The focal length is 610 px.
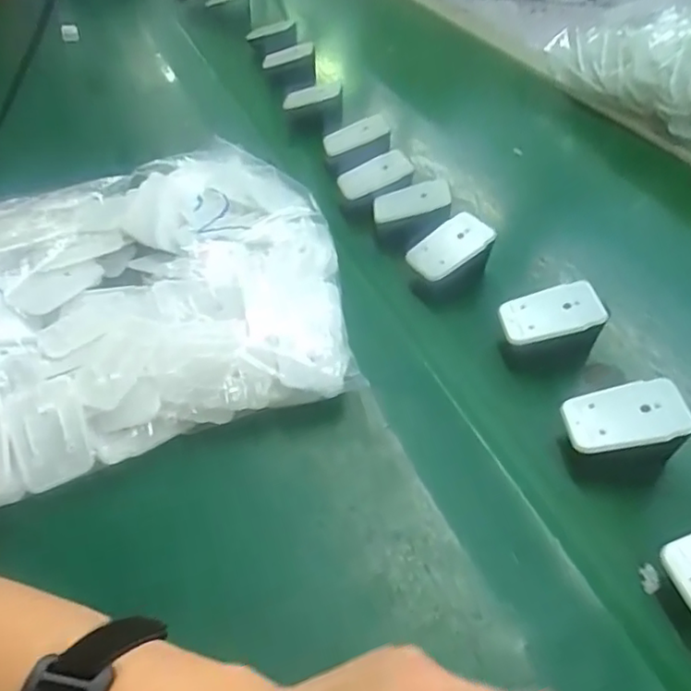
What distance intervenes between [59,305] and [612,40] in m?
0.613

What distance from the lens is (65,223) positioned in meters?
0.489

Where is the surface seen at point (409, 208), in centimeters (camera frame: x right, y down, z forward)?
(5.6, -11.9, 53.1)

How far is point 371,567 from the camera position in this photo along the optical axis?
13.10 inches

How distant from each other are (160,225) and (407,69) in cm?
54.4

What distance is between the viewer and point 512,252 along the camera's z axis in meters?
1.019

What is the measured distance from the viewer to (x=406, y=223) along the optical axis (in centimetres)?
52.3

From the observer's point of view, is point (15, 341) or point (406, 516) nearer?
point (406, 516)

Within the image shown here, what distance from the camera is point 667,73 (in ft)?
1.947

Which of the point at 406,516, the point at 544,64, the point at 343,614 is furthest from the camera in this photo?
the point at 544,64

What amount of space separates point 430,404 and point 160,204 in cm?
28.5

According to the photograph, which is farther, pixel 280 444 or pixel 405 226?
pixel 405 226

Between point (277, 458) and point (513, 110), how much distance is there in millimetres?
673

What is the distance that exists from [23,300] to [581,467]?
0.405 metres

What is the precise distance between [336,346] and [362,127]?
311 mm

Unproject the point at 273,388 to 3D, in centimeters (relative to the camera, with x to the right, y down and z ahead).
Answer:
(-4.6, 2.8, 39.2)

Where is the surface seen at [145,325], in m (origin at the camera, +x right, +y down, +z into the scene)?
(-0.138, -0.014, 0.419)

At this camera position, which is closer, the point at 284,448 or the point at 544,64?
the point at 284,448

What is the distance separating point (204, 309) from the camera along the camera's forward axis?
0.424m

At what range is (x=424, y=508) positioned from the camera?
35.5 cm

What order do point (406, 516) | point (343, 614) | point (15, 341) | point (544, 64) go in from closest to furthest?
point (343, 614), point (406, 516), point (15, 341), point (544, 64)

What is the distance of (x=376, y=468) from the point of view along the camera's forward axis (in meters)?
0.375

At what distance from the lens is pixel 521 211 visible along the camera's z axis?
0.984 metres
